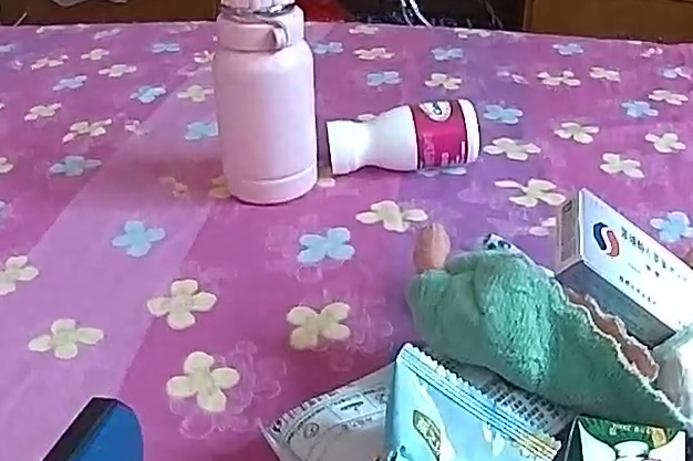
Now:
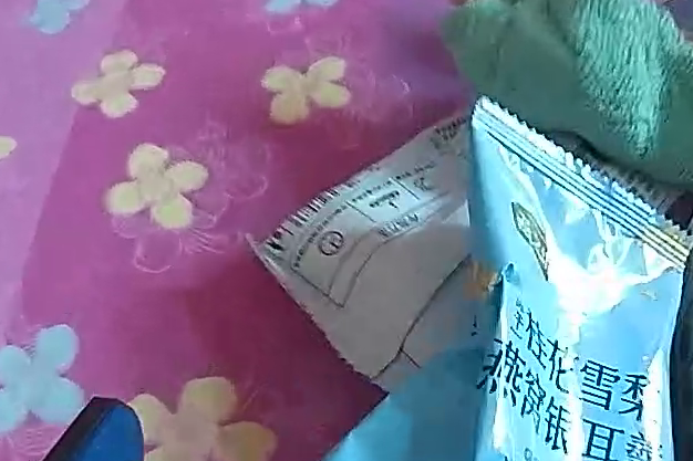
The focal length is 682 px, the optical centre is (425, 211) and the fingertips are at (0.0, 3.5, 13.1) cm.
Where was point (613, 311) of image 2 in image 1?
out of view
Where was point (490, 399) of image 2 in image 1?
out of view
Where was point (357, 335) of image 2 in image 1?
out of view
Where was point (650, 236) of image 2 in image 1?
[524, 440]
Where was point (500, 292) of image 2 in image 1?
out of view
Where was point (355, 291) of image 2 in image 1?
out of view
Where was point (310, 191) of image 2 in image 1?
[306, 397]
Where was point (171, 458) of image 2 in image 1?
out of view
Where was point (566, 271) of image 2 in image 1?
[452, 457]
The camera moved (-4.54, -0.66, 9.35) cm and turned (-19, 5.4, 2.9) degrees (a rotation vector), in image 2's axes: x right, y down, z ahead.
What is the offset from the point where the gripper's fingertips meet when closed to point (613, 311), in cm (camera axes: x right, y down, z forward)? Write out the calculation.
In image 1: out of view, so can't triangulate
Depth ≈ 16.7 cm
Right of the camera ≈ 4.8 cm
Down from the camera ≈ 2.5 cm
Offset = (right, down, depth) - fingertips = (4.8, 2.5, 16.7) - (0.0, 3.5, 13.1) = (4.8, -1.0, 3.6) cm
Would the fingertips close on that exact spot? no
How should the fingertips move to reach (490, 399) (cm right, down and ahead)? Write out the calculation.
In image 1: out of view, so can't triangulate
Depth ≈ 12.9 cm
Right of the camera ≈ 1.3 cm
Down from the camera ≈ 3.7 cm
Offset = (right, down, depth) - fingertips = (1.3, 3.7, 12.9) - (0.0, 3.5, 13.1) = (1.3, 0.2, -0.2) cm
Would the fingertips close on that exact spot? yes
